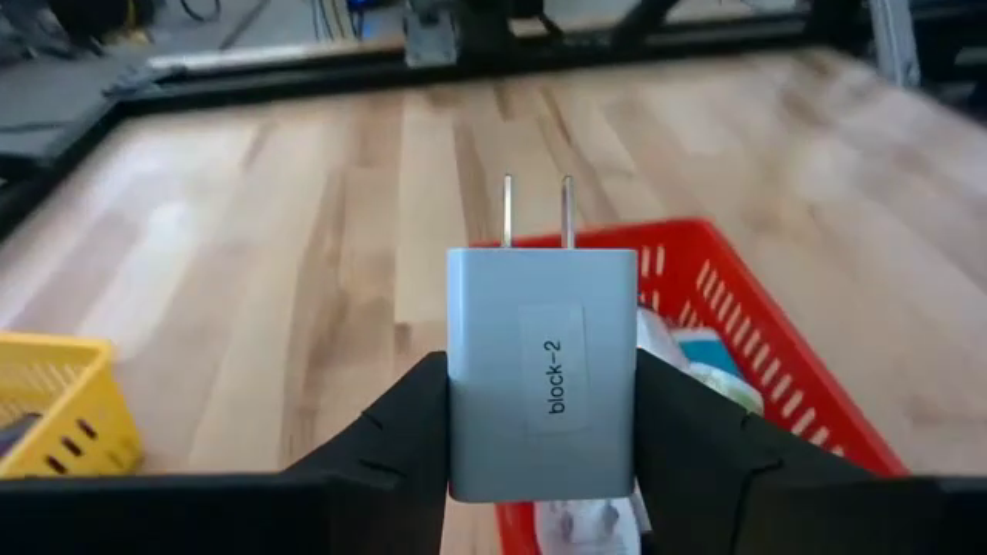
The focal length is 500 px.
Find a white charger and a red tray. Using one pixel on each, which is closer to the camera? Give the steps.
White charger: at (543, 301), depth: about 8.5 cm
Red tray: at (697, 284), depth: about 21.2 cm
Depths: 8.5 < 21.2
Answer: white charger
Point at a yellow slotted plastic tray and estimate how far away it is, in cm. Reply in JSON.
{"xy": [80, 441], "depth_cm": 17.8}
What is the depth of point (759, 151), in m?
0.371
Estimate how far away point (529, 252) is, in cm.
8.7
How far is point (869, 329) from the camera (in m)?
0.239
